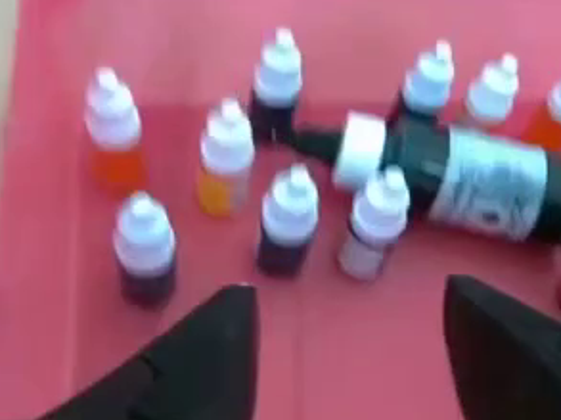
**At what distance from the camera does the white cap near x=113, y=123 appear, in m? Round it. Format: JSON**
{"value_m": 0.20}

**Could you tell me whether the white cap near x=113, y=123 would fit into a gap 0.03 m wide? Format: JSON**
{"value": true}

